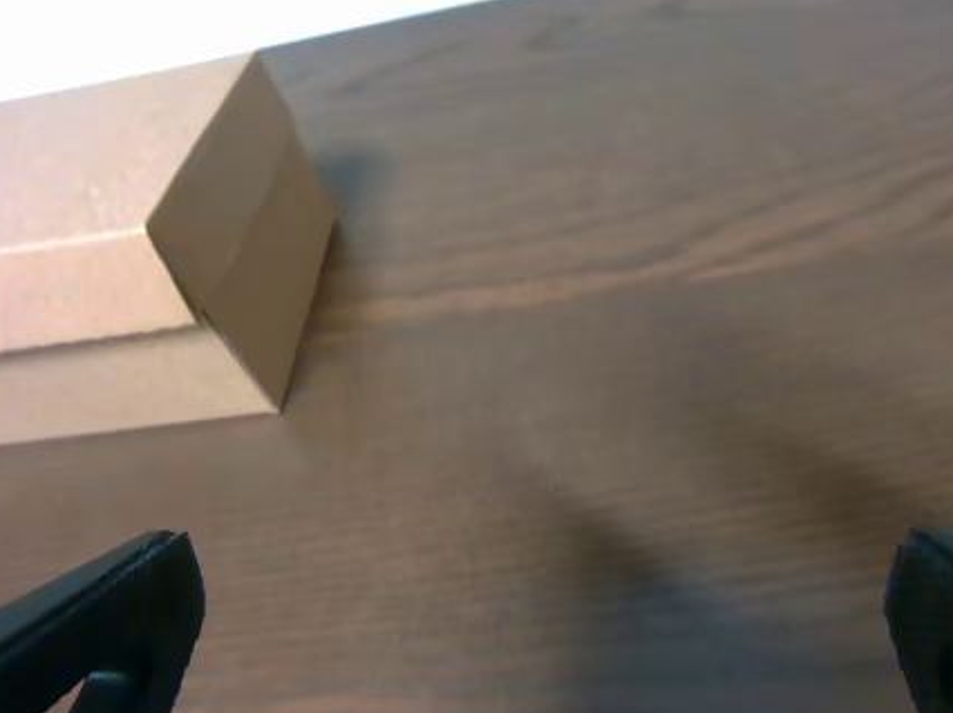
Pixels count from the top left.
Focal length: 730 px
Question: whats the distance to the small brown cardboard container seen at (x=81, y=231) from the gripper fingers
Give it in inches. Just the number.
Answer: 8.5

